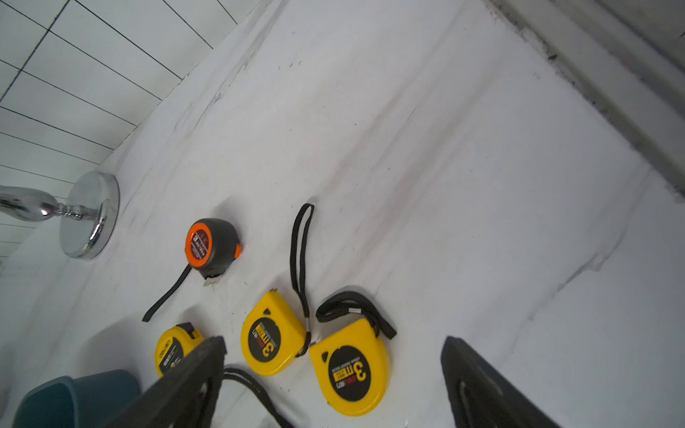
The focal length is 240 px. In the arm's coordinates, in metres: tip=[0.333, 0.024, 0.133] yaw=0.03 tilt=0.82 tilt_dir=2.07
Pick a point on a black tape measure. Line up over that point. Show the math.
Black tape measure: pixel (208, 243)
Spot straight below the gripper: (395, 314)
Offset right in the picture ≈ -0.183 m
Offset up in the picture ≈ 0.059 m
Picture right, in the arm's axes = (cos(yaw), sin(yaw)) = (cos(0.03), sin(0.03)) = (1.000, 0.030)
Picture up, in the arm's axes = (-sin(yaw), cos(yaw)) = (-0.030, 1.000)
Move = offset right * picture right + offset up * picture up = -0.183 * (1.000, 0.030) + 0.059 * (-0.030, 1.000) = (-0.185, 0.054) m
Goal = tip + move = (0.333, 0.024) + (-0.185, 0.054) = (0.148, 0.078) m
Length of the move = sqrt((-0.185)^2 + 0.054^2) = 0.193 m
Lined up to begin with (within 0.02 m)? 0.193 >= 0.02, so no
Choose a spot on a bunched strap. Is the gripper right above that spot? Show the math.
Bunched strap: pixel (363, 302)
Spot straight below the gripper: (395, 314)
Offset right in the picture ≈ -0.025 m
Offset up in the picture ≈ 0.008 m
Picture right, in the arm's axes = (cos(yaw), sin(yaw)) = (cos(0.03), sin(0.03)) = (1.000, 0.030)
Picture up, in the arm's axes = (-sin(yaw), cos(yaw)) = (-0.030, 1.000)
Move = offset right * picture right + offset up * picture up = -0.025 * (1.000, 0.030) + 0.008 * (-0.030, 1.000) = (-0.025, 0.007) m
Goal = tip + move = (0.333, 0.024) + (-0.025, 0.007) = (0.308, 0.031) m
Length of the move = sqrt((-0.025)^2 + 0.007^2) = 0.026 m
Lined up (within 0.02 m)? 0.026 >= 0.02, so no
